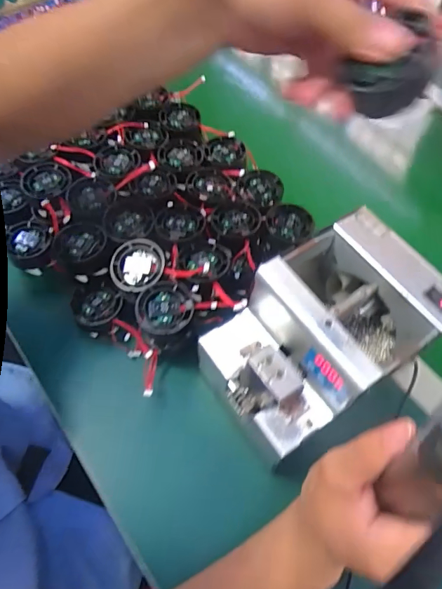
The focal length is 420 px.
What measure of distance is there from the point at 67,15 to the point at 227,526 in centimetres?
42.7

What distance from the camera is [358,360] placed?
299 mm

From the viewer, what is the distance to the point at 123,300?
437 mm

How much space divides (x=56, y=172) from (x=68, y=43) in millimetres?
185

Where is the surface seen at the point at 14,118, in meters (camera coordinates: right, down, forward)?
(-0.166, -0.141, 0.341)

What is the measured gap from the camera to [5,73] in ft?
1.066

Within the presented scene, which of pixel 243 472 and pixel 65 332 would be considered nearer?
pixel 243 472

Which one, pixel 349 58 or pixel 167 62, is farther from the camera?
pixel 167 62

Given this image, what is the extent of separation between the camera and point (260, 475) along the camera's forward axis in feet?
1.295

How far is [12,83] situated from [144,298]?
0.202m

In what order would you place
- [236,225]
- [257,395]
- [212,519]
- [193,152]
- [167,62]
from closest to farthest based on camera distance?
1. [167,62]
2. [257,395]
3. [212,519]
4. [236,225]
5. [193,152]

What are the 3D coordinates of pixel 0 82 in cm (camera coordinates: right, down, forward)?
(-17.1, -16.4, 32.9)

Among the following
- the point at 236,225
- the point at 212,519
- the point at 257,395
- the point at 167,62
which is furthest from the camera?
the point at 236,225

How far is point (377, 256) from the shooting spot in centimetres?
34.9

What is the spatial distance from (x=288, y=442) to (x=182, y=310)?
0.149m

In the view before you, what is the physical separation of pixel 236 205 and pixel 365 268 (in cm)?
16.8

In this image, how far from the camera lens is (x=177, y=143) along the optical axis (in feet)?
1.643

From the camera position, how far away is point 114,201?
456 mm

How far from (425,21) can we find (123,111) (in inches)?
15.23

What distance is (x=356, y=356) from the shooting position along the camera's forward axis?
30.0cm

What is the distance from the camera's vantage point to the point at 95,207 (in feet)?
1.485

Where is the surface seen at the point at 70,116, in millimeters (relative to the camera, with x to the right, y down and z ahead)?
(-121, -143, 341)

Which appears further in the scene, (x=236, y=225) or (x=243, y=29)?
(x=236, y=225)
